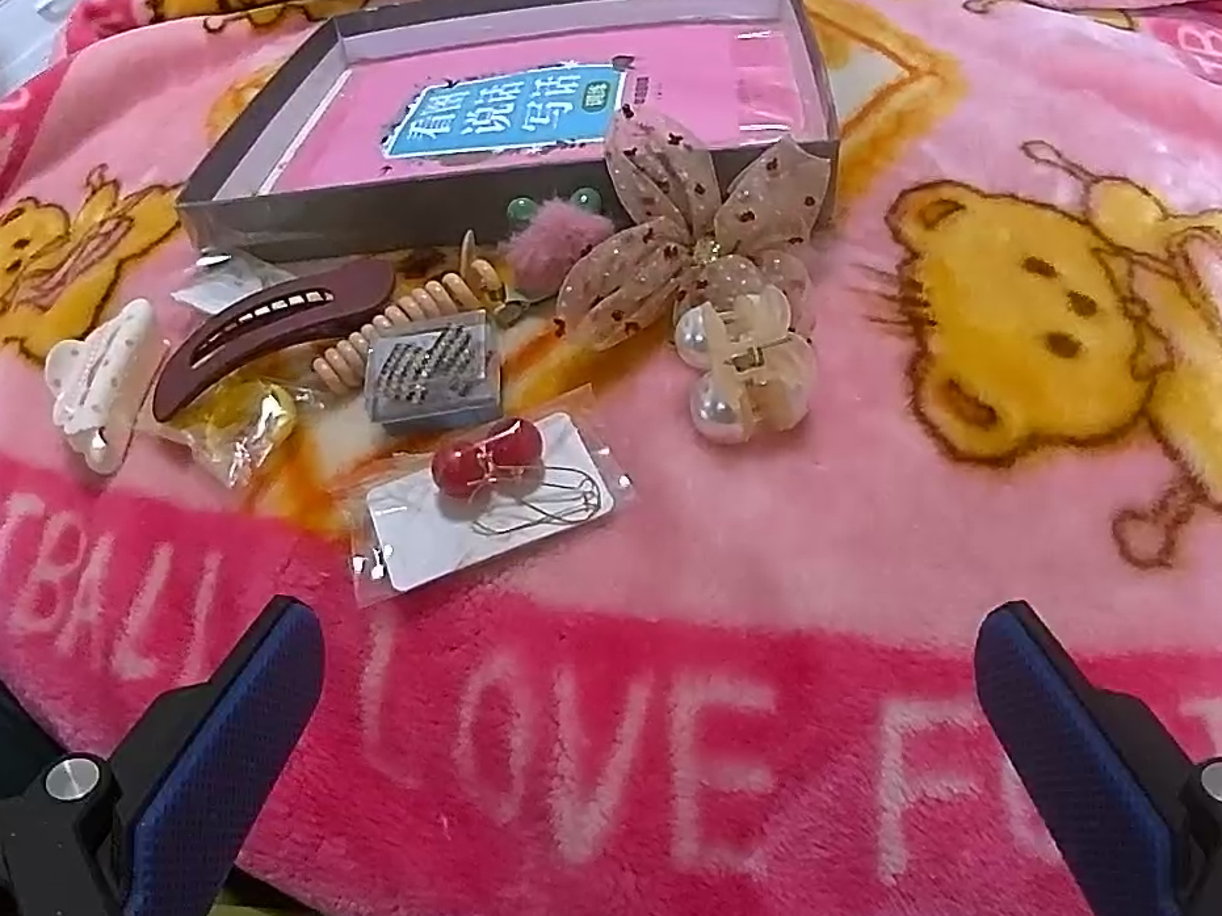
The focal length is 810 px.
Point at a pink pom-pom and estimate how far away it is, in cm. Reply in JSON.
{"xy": [565, 231], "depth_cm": 28.8}
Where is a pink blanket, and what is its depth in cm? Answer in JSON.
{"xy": [1163, 356], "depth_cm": 24.3}
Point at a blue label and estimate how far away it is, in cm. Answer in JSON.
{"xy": [542, 106], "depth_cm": 40.8}
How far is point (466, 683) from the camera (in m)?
0.21
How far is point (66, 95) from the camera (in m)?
0.47
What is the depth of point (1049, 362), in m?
0.25
